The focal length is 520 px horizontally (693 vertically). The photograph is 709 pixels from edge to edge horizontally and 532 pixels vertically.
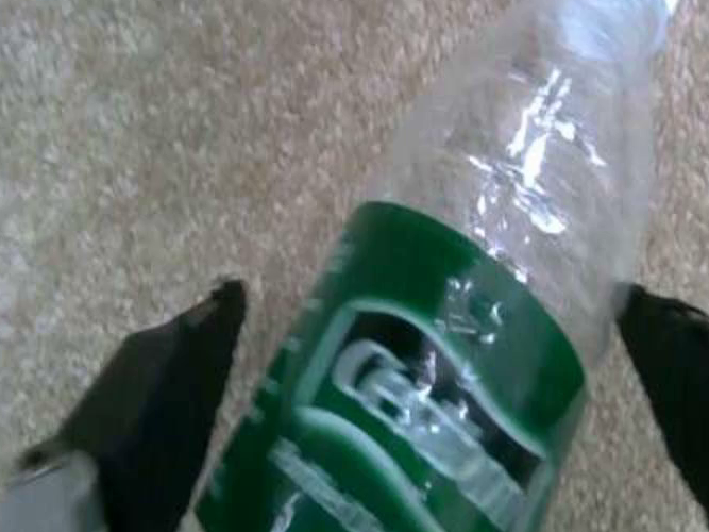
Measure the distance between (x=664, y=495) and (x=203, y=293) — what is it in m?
0.140

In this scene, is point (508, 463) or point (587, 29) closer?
point (508, 463)

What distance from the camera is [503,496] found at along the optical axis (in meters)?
0.087

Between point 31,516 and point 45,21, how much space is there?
0.137 metres

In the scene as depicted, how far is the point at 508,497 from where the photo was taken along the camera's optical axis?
8.8cm

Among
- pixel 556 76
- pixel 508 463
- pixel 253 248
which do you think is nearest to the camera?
pixel 508 463

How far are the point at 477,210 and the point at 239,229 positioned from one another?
80mm

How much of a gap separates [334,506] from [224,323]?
0.047 metres

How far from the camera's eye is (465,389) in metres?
0.087

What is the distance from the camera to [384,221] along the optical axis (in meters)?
0.101

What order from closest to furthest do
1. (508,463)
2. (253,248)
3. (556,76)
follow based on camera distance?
(508,463)
(556,76)
(253,248)

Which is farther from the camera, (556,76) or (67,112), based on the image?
(67,112)

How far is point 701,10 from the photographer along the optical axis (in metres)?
0.168

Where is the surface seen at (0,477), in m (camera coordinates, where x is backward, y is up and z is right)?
(-0.142, -0.042, -0.094)

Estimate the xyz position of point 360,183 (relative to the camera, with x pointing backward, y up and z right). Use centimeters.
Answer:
(-15.6, 1.8, 0.2)

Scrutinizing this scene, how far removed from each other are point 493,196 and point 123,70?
119mm

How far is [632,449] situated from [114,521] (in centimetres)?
13.5

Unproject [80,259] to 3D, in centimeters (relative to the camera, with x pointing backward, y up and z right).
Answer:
(-15.3, 0.1, -7.7)

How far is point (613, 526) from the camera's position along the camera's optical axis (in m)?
0.140

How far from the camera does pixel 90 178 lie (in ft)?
0.516

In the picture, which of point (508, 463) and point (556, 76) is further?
point (556, 76)

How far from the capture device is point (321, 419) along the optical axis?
3.53 inches

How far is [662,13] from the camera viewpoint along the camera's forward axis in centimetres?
13.6
